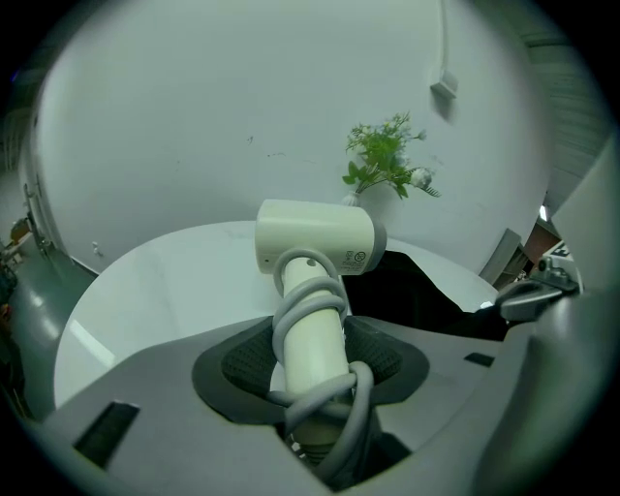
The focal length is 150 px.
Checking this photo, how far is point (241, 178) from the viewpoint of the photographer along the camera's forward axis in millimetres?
382

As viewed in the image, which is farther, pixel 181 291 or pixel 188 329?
pixel 181 291

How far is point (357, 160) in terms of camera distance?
31.0 centimetres

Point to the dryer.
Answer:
[315, 242]

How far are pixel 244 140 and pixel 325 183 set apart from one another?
25.9 centimetres

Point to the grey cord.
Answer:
(334, 393)

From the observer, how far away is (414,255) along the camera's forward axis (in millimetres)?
423

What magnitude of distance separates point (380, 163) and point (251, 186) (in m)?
0.346

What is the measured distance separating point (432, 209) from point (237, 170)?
68.9 cm

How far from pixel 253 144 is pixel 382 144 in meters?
0.322

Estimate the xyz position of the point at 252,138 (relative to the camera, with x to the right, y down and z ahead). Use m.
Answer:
(-0.156, -0.295, 0.327)

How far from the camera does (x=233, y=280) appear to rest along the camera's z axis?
8.59 inches

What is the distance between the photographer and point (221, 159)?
0.346 m

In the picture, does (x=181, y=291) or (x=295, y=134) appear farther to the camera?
(x=295, y=134)

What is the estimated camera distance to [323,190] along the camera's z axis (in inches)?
16.29

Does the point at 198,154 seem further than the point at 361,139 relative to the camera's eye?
Yes

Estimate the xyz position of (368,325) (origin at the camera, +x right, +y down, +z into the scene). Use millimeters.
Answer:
(34, 46, 76)

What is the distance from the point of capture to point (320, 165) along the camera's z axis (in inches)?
14.82

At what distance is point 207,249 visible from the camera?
0.262m
